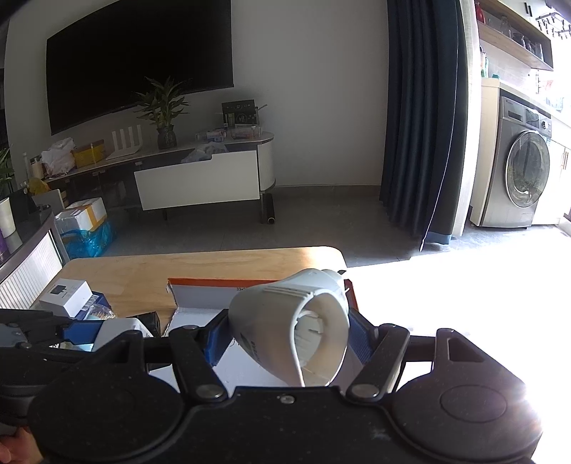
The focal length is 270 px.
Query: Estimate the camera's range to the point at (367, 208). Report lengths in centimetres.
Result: 146.6 centimetres
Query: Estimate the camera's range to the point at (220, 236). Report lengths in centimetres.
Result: 125.9 centimetres
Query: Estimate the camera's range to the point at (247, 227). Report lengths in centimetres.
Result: 132.5 centimetres
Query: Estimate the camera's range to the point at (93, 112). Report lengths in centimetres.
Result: 115.4 centimetres
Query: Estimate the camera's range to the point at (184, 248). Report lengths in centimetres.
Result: 117.6 centimetres
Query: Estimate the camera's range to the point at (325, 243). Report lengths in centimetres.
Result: 117.9 centimetres
